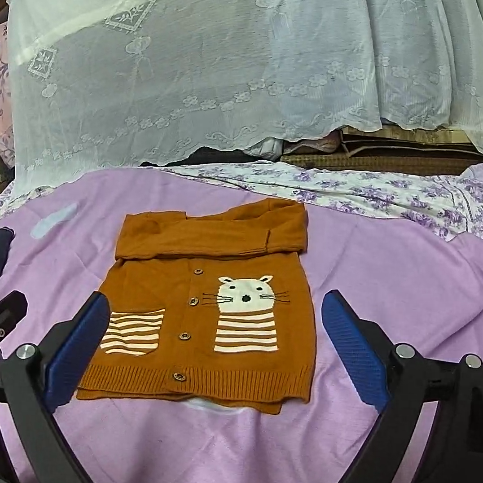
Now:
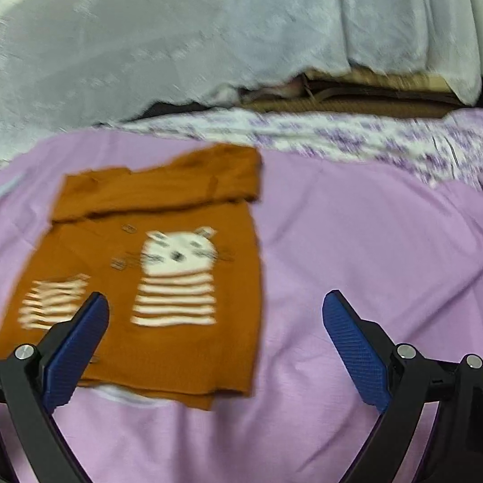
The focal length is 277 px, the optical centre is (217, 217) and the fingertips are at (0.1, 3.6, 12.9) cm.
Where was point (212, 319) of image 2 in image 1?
[276, 347]
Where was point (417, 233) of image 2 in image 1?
[432, 281]
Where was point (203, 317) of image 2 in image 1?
[269, 346]
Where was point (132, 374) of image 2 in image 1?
[216, 389]
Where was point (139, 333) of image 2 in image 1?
[218, 358]
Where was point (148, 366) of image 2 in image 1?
[229, 382]
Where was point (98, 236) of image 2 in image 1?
[168, 275]
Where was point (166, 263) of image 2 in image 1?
[236, 303]
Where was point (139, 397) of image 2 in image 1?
[223, 406]
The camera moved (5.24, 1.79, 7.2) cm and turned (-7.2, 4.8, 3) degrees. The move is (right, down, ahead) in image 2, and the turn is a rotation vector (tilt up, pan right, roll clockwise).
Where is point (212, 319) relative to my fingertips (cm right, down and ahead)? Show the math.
In image 1: (276, 347)
Lens distortion: too large to triangulate
Estimated depth ≈ 22.3 cm
Right of the camera ≈ -0.4 cm
Down from the camera ≈ 8.6 cm
From the fingertips = (right, down, depth) − fingertips = (-0.4, 8.6, 22.3) − (0.1, 3.6, 12.9) = (-0.5, 5.0, 9.4) cm
If I closed now, would that point be between the fingertips? no
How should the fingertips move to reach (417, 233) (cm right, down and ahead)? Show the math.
In image 1: (432, 281)
Lens distortion: too large to triangulate
Estimated depth ≈ 25.5 cm
Right of the camera ≈ 22.8 cm
Down from the camera ≈ 1.8 cm
From the fingertips = (right, down, depth) − fingertips = (22.8, 1.8, 25.5) − (0.1, 3.6, 12.9) = (22.7, -1.8, 12.6) cm
If I closed now, would that point be between the fingertips? no
